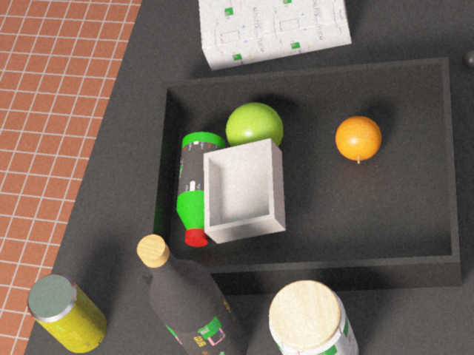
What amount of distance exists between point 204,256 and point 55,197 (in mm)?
1123

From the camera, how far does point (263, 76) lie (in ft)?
4.697

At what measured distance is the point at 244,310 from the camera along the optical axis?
4.430 ft

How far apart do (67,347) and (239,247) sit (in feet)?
0.862

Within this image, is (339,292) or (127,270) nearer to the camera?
(339,292)

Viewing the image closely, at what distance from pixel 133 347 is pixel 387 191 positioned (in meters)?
0.396

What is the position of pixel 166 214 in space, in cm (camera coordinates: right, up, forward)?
(-9.7, -5.0, 141.5)

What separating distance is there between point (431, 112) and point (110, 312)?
0.518 m

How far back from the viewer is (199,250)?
140.5 centimetres

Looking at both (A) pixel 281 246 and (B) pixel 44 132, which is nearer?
(A) pixel 281 246

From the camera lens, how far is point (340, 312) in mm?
1167

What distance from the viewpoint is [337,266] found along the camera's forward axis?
1268 millimetres

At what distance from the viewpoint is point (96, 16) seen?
2.697m

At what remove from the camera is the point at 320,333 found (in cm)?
115.6

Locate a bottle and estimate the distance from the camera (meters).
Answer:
(191,302), 1.146 meters

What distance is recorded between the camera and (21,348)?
2.275m

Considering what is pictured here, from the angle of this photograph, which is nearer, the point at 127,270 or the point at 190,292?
the point at 190,292

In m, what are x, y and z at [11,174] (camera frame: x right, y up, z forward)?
(-0.549, 0.008, 2.512)
